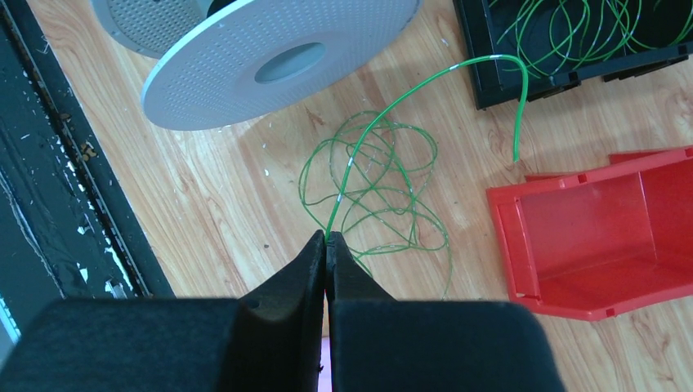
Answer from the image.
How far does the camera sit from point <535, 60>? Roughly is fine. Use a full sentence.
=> Looking through the camera, point <535, 60> is about 347 mm away.
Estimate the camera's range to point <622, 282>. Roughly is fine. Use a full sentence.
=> The range from the camera to point <622, 282> is 319 mm.
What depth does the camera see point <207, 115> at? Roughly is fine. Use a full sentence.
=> Point <207, 115> sits 222 mm from the camera.
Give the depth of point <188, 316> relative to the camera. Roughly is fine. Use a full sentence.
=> From the lens, point <188, 316> is about 33 mm away.
